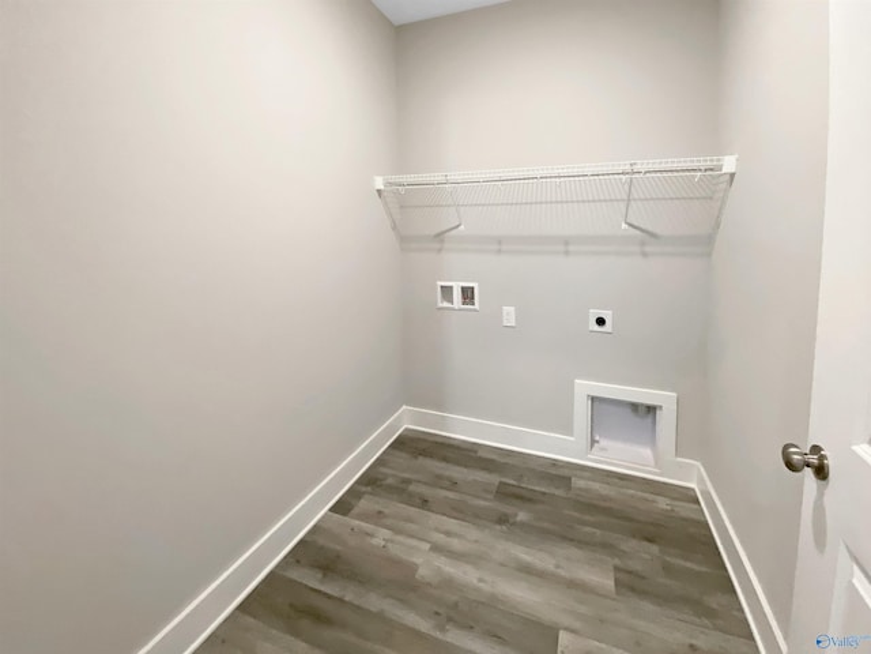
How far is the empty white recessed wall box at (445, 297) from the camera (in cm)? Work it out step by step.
Edge pixels: (447, 282), (447, 308)
Actual size: about 16.9 cm
Apparent size = 308 - 282 = 26 px
Focal length: about 410 px
Depth = focal length * actual size / apparent size = 410 * 16.9 / 26 = 266.5 cm
